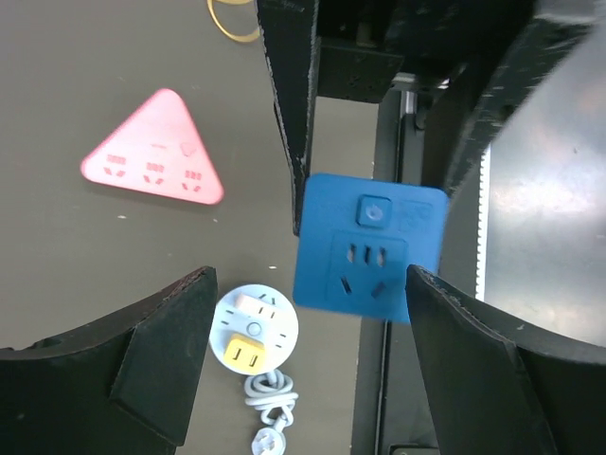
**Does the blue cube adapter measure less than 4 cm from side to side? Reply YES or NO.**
NO.

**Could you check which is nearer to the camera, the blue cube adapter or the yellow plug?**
blue cube adapter

